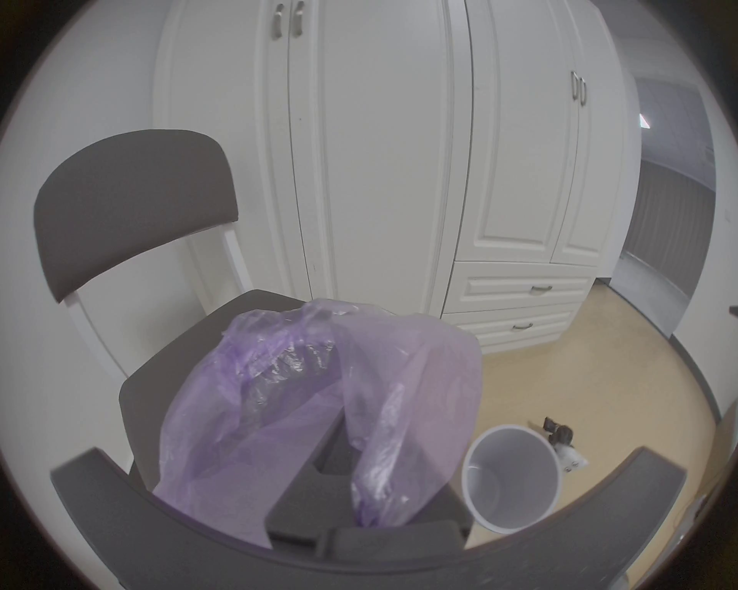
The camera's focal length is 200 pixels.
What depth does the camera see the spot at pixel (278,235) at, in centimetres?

45.3 cm.

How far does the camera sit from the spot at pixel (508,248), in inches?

20.0 in.

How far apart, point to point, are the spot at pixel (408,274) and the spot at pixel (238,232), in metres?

0.462 m.

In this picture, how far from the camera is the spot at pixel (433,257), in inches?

20.2 in.

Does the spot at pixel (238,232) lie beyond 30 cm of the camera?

Yes.

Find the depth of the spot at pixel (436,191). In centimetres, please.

42.0 cm.

